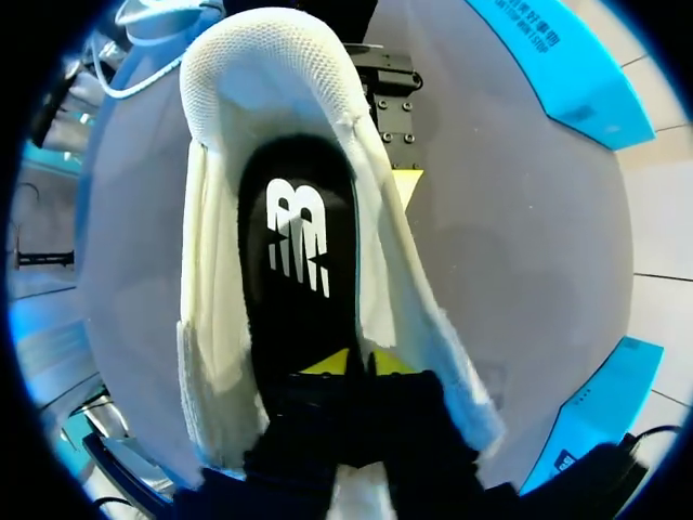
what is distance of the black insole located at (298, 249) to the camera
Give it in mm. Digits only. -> 106
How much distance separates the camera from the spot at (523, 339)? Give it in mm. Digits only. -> 170
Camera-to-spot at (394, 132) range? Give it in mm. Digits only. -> 103
